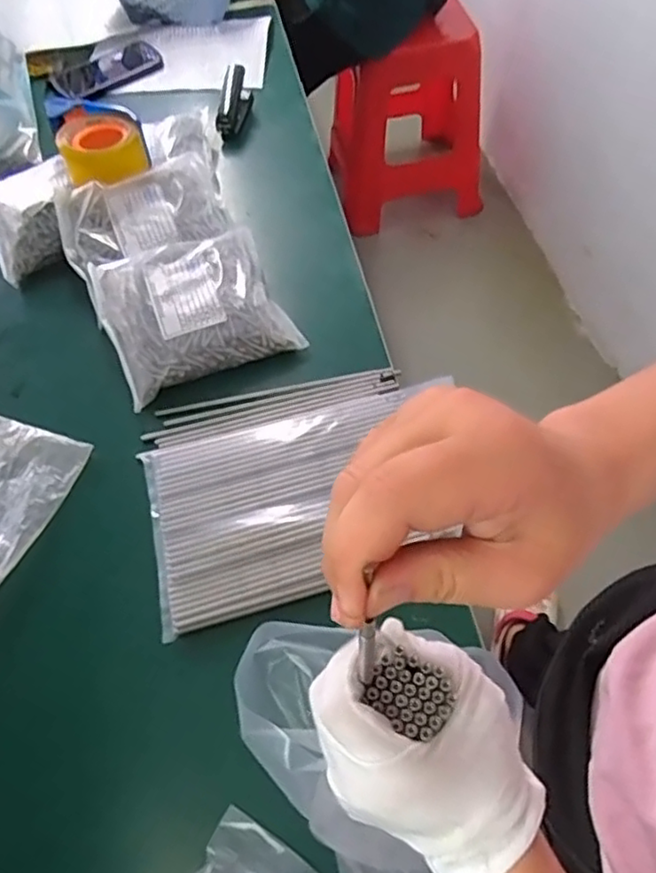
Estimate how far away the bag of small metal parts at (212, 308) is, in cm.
73.3
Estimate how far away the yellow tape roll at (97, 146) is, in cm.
82.1
